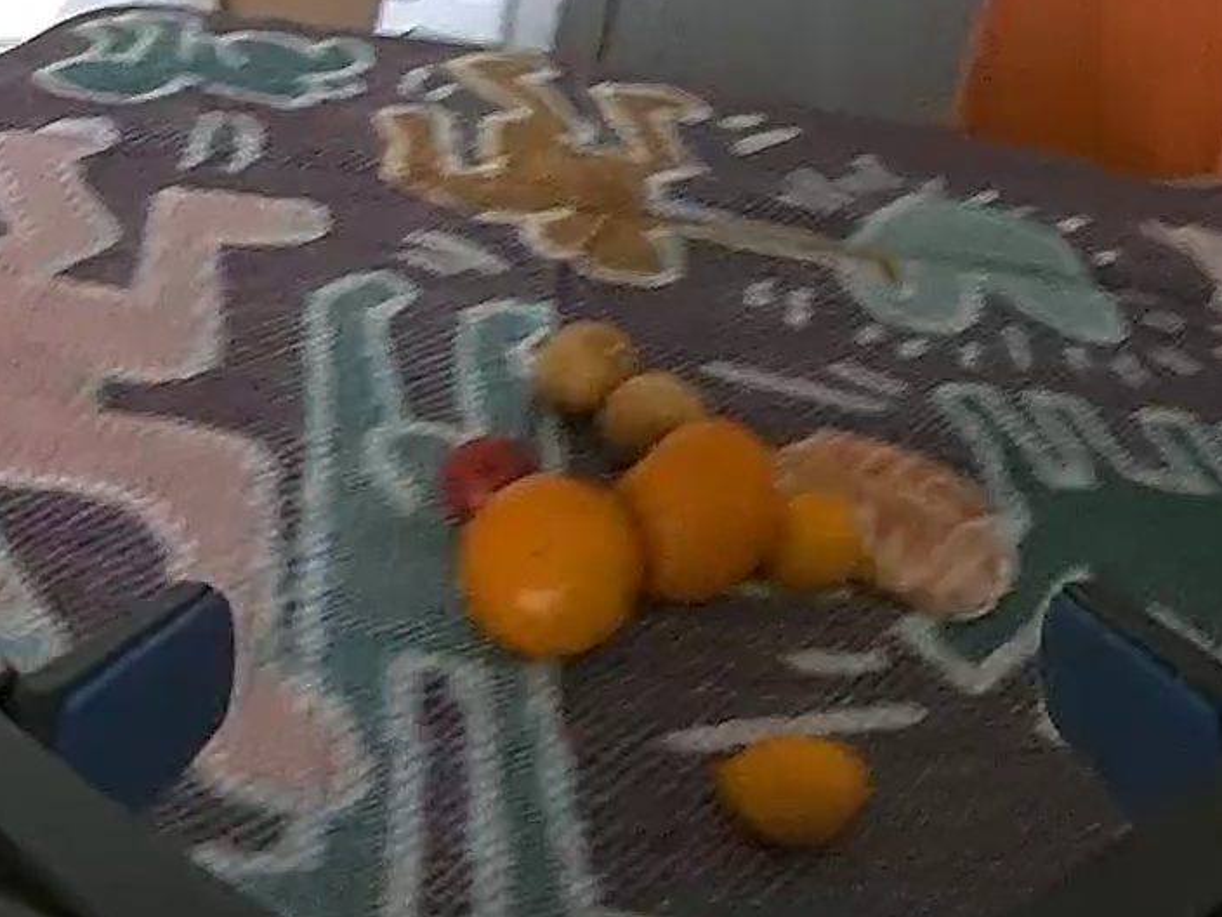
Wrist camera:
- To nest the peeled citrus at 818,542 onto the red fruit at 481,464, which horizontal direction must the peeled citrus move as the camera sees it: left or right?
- Left
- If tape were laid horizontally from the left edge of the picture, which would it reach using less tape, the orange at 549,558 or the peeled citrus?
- The orange
